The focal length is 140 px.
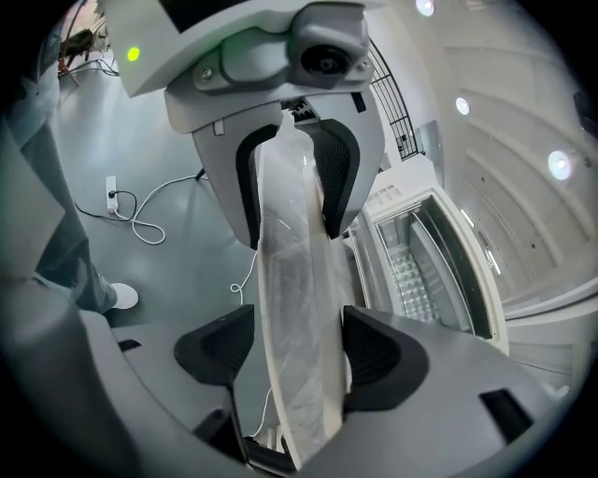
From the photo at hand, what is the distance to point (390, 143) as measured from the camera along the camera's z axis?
3787mm

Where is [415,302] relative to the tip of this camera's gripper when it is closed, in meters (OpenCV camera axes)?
(0.375, 0.155, 0.240)

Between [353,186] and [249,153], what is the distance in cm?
8.7

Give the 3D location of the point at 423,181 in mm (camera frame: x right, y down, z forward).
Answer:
(3773, -1683, 3262)

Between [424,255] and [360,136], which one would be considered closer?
[360,136]

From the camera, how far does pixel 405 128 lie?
3.415 m

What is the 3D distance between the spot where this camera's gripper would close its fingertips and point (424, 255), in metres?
0.353

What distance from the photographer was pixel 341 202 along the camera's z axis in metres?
0.119

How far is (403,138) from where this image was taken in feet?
12.222

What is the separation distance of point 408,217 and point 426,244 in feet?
0.284

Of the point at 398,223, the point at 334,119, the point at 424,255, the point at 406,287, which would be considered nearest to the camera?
the point at 334,119

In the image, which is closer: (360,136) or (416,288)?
(360,136)

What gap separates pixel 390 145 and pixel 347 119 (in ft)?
18.898

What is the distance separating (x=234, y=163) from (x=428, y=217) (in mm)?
406

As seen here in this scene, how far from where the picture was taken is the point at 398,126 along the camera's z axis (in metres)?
3.428

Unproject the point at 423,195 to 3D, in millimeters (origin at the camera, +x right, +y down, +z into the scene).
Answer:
(280, -94, 248)

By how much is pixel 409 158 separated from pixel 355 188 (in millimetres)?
6098

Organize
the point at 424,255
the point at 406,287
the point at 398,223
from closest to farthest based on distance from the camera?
the point at 424,255 → the point at 398,223 → the point at 406,287

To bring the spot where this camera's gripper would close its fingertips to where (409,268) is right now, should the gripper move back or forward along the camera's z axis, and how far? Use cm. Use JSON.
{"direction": "forward", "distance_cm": 29.0}

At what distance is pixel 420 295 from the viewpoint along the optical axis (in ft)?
1.127

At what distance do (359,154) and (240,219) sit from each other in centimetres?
11.3

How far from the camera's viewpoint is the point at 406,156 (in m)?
4.082

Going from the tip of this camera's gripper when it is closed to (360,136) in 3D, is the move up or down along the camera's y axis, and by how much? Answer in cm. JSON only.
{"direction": "up", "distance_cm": 13.0}

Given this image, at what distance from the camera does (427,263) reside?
0.276 metres

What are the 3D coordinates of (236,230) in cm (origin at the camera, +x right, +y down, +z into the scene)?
(-5.8, -0.7, 12.5)

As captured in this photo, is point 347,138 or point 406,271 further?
point 406,271

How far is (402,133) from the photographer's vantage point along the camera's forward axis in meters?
3.557
